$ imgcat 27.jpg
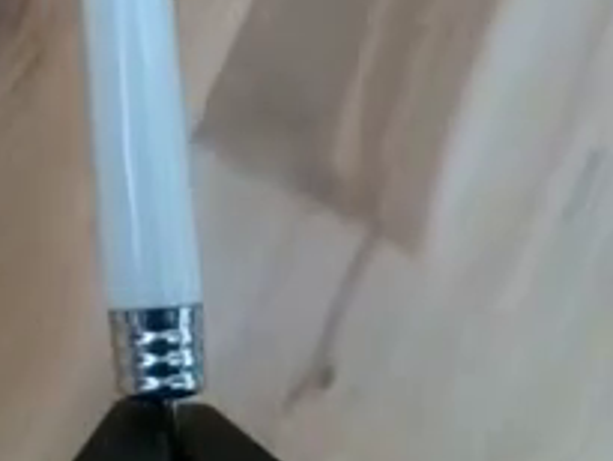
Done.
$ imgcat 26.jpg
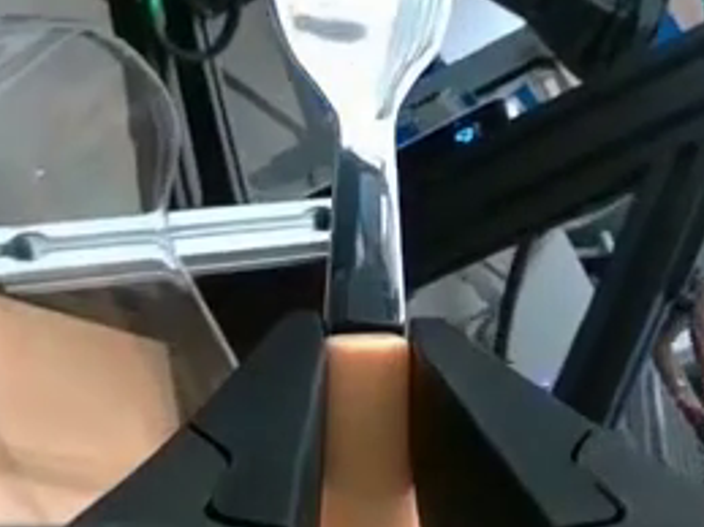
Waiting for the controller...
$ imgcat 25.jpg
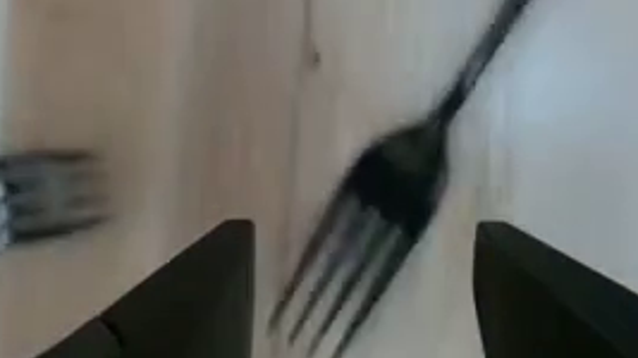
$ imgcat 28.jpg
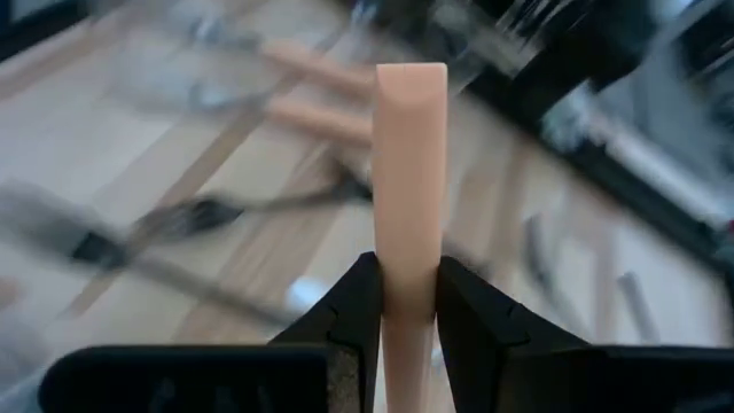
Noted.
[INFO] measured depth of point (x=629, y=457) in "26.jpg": 7.4 cm
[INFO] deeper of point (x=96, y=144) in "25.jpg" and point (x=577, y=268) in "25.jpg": Point (x=96, y=144) in "25.jpg"
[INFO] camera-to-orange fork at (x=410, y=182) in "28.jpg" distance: 9.2 cm
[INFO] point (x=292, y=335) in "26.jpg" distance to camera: 9.8 cm
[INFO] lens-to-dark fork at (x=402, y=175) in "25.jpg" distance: 19.9 cm
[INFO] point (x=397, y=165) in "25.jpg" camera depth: 19.9 cm
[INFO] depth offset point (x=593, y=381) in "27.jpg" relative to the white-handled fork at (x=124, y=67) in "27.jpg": 6.8 cm
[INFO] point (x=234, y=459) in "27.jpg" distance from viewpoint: 8.9 cm
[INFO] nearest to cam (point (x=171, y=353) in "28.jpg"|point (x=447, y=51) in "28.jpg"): Point (x=171, y=353) in "28.jpg"
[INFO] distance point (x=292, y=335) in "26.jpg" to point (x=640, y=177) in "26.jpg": 23.4 cm
